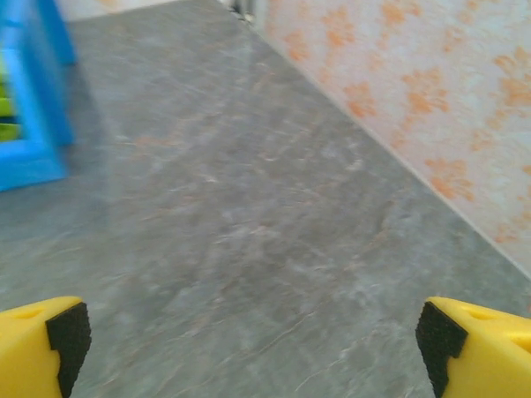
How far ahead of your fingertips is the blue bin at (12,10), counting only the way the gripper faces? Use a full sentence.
Along the gripper's pointing direction, the blue bin at (12,10) lies ahead of the fingertips by 0.206 meters.
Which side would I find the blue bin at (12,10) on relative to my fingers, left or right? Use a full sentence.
The blue bin at (12,10) is positioned to the gripper's left.
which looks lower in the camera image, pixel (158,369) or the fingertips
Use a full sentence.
Pixel (158,369) is lower in the camera image.
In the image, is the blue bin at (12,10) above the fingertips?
Yes.
